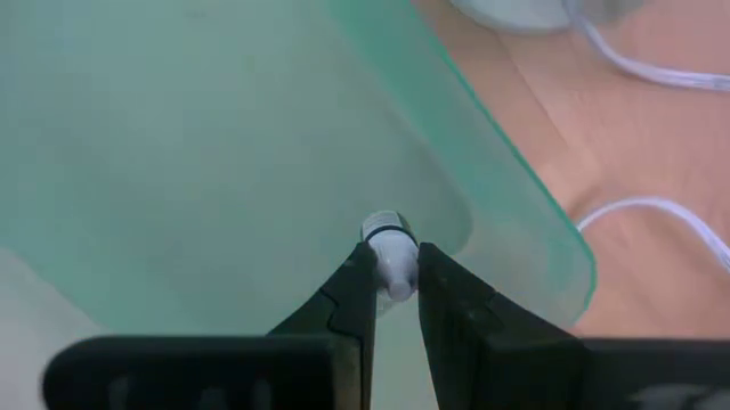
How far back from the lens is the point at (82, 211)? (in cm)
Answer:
Roughly 15.5 centimetres
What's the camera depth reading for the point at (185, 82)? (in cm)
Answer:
Roughly 14.9 centimetres
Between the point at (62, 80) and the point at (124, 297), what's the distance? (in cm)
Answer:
Roughly 9.4 centimetres
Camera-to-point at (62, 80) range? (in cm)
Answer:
Roughly 14.4 centimetres
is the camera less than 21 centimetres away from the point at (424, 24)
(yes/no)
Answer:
Yes
